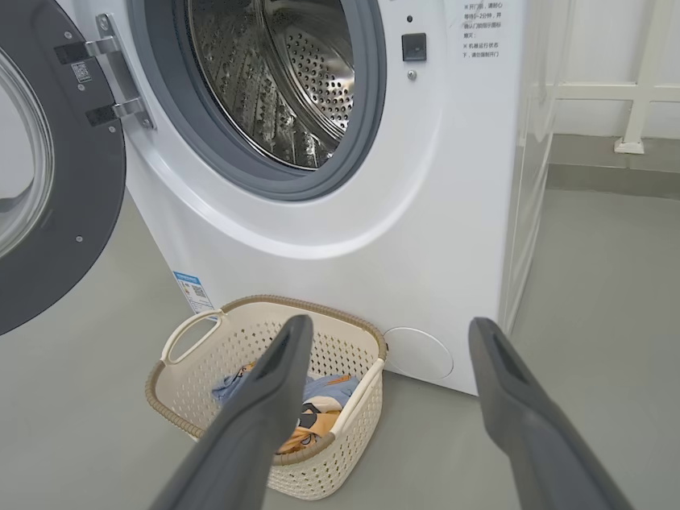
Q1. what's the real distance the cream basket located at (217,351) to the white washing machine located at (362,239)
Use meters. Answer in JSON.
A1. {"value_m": 0.286}

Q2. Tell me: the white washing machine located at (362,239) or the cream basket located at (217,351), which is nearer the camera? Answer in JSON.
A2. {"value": "white washing machine"}

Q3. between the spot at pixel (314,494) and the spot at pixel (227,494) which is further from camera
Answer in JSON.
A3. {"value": "spot at pixel (314,494)"}

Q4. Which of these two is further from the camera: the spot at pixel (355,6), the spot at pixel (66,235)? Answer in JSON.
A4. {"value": "spot at pixel (66,235)"}

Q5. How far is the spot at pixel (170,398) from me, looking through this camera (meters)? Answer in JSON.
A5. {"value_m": 0.517}

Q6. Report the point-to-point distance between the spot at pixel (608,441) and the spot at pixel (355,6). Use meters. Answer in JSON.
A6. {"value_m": 0.552}

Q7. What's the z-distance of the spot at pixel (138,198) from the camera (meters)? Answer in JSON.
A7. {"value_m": 0.645}

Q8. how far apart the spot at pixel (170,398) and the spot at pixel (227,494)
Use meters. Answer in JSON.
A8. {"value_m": 0.513}

